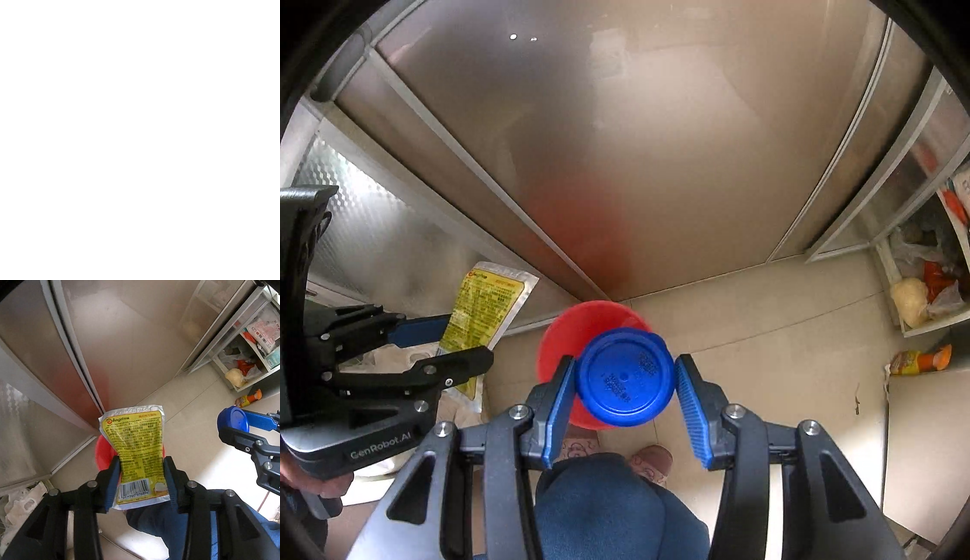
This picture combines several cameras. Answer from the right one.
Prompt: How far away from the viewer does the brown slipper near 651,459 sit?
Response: 494 millimeters

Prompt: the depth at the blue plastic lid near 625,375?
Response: 100 millimeters

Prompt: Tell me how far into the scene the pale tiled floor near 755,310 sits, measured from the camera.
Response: 558 millimeters

